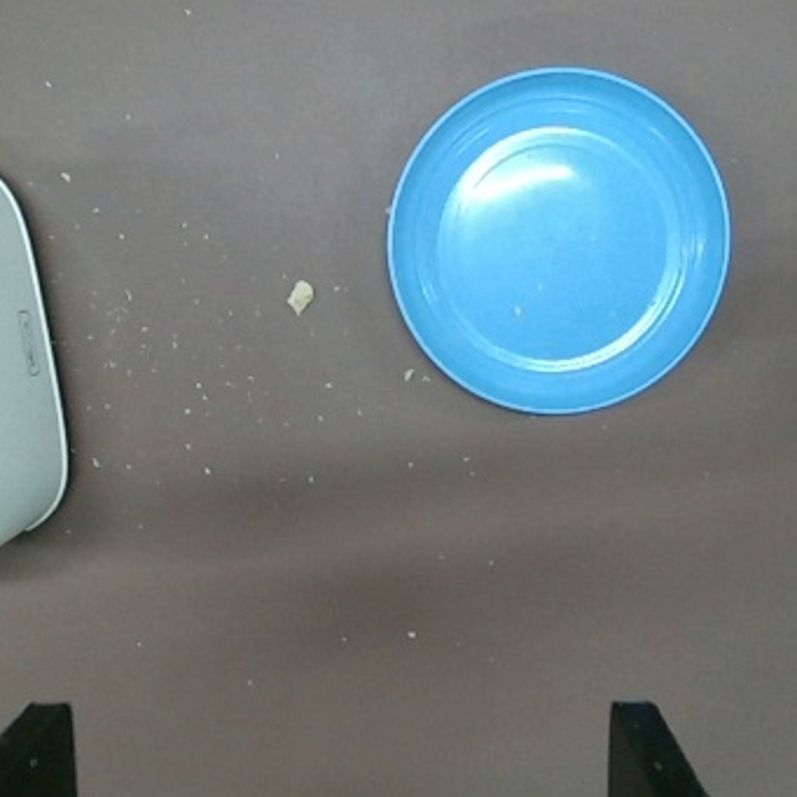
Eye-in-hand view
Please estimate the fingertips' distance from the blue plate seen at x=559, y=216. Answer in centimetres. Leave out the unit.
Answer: 41.9
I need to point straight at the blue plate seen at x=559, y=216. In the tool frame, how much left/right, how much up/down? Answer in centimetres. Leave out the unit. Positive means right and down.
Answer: (10.3, -12.6)
